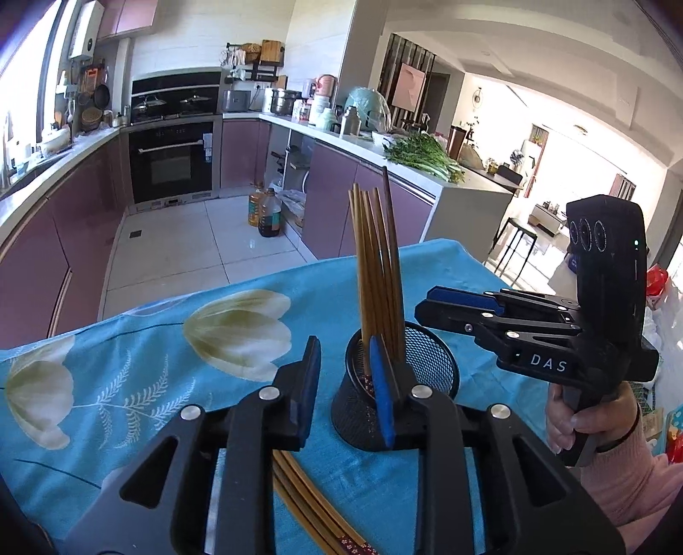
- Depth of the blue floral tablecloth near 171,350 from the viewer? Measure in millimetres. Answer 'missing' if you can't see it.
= 228
